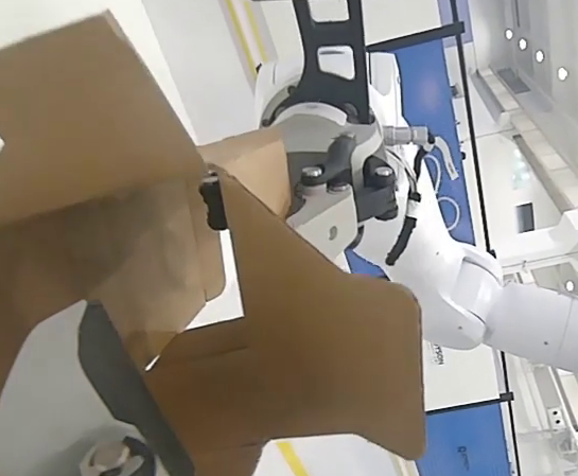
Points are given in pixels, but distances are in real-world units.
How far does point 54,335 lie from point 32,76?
0.198ft

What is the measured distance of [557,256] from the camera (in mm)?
5890

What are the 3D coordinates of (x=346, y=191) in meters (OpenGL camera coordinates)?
(0.023, 0.019, -0.211)

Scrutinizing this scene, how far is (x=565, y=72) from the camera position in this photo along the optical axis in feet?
21.96

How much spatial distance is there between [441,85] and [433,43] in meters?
0.22

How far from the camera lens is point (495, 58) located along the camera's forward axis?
7.51 m

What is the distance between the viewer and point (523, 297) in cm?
53.7

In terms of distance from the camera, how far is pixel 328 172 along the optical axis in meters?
0.21

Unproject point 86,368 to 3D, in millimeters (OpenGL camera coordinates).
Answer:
(-36, -24, -98)

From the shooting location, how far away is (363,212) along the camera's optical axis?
219 millimetres

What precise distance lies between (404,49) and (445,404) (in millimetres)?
2386

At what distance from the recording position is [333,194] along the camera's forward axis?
0.679 feet

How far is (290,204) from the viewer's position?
20.3 centimetres

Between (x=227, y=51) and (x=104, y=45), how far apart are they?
3.02 metres

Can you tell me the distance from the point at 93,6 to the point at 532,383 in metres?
5.45

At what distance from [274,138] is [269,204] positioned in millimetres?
30

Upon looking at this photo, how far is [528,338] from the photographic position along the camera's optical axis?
0.53m

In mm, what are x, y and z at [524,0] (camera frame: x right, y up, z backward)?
(3271, 3385, -7065)
